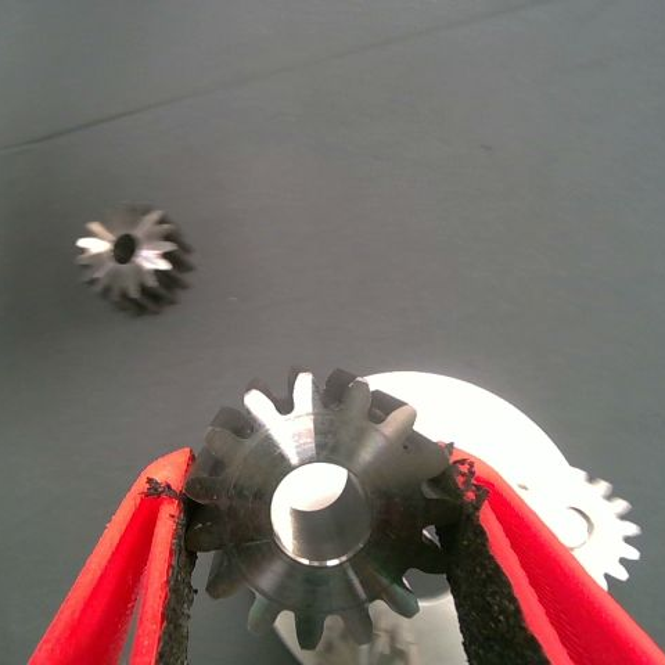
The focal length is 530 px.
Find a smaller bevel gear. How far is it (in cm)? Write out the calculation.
Pixel: (135, 259)
Edges: (115, 213), (158, 310)
Apparent size = √((158 − 115)² + (310 − 213)²) = 106 px
True size ≈ 5.1 cm
Depth = focal length × true size ÷ apparent size = 530 × 5.1 ÷ 106 = 25.5 cm
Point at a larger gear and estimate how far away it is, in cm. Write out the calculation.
Pixel: (316, 557)
Edges: (198, 457), (444, 564)
Apparent size = √((444 − 198)² + (564 − 457)²) = 268 px
True size ≈ 4.2 cm
Depth = focal length × true size ÷ apparent size = 530 × 4.2 ÷ 268 = 8.3 cm
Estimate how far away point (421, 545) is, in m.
0.081
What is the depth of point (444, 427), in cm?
22.0
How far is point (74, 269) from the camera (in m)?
0.286
